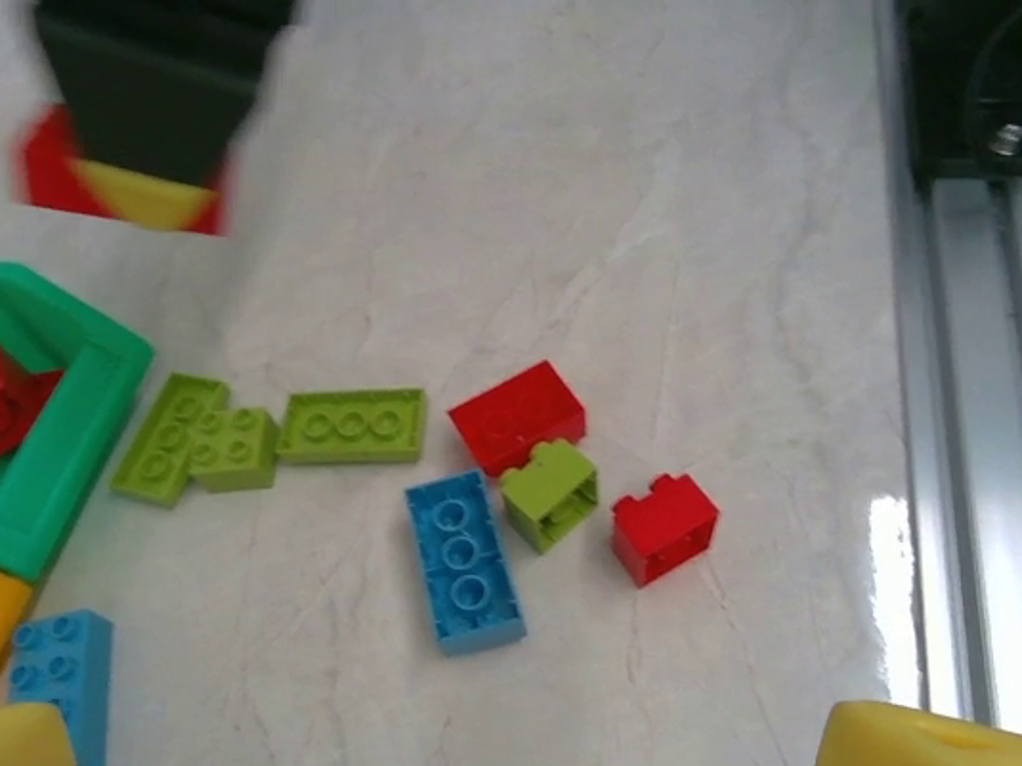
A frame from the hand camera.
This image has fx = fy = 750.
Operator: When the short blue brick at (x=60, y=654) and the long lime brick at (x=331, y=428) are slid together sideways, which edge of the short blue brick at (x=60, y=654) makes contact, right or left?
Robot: right
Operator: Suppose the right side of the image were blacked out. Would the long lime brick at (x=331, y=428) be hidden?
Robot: no
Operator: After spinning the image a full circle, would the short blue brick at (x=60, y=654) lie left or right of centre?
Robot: left
